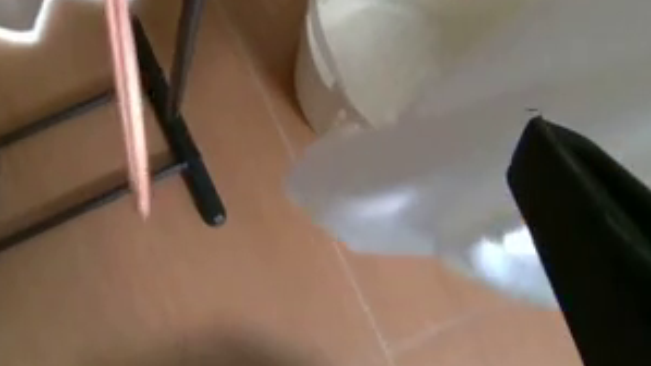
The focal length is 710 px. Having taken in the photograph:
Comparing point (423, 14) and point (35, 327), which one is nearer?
point (35, 327)

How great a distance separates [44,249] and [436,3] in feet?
2.71

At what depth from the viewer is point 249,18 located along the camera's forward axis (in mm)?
1326

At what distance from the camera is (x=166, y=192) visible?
1.24m

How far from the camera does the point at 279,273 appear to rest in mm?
1280

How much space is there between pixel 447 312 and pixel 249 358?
371mm

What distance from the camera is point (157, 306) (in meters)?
1.22

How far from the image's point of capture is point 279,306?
127.3 cm

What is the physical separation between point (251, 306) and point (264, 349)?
79mm

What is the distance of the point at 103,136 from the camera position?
1.23m

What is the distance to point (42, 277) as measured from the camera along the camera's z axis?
1170 mm

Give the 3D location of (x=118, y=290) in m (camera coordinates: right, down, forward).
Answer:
(-0.359, 0.187, 1.201)

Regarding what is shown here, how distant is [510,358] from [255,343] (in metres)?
0.47

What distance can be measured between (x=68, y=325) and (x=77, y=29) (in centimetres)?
52.8

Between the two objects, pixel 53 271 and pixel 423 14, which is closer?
pixel 53 271

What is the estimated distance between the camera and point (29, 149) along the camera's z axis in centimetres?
119.1

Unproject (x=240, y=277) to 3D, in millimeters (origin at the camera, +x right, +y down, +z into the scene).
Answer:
(-153, 167, 1261)

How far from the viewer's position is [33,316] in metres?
1.16

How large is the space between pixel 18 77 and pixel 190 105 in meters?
0.31

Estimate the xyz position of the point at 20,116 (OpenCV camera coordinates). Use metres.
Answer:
(-0.537, -0.118, 1.195)
